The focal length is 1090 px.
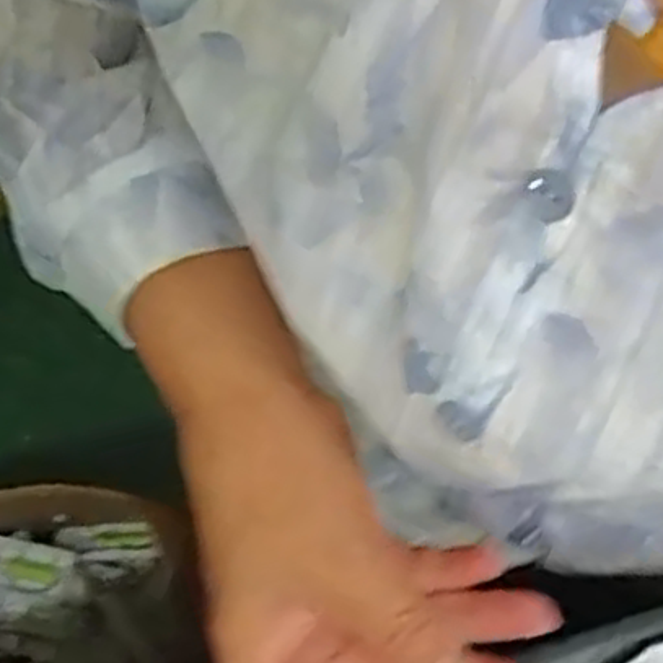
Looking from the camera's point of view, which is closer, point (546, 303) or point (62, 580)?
point (546, 303)

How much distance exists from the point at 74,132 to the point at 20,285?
0.949 metres

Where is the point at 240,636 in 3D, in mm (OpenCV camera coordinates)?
(-28, 93, 331)

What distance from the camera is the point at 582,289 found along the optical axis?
0.870ft

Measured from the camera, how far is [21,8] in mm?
388

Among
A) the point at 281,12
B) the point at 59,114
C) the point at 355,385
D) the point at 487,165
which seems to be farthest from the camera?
the point at 59,114

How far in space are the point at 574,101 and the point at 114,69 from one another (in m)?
0.183

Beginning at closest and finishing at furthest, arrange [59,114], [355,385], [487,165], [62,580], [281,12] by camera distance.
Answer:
[487,165] < [281,12] < [355,385] < [59,114] < [62,580]

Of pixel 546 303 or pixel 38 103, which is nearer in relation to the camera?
pixel 546 303

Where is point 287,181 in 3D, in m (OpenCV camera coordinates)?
(-0.012, -0.041, 0.303)

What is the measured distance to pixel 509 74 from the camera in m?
0.249

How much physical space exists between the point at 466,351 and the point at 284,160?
7.3 centimetres

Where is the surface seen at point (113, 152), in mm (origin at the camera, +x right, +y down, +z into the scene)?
(-74, -61, 372)

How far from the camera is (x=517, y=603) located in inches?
14.17

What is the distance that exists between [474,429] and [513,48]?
0.101 metres

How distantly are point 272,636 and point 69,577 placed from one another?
652 mm

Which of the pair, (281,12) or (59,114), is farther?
(59,114)

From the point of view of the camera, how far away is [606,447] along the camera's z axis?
278mm

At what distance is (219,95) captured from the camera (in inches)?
13.02

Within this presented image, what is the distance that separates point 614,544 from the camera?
423mm

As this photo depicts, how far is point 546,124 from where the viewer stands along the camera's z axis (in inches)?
10.17

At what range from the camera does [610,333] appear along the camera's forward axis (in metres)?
0.267

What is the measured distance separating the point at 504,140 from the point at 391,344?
0.260 ft
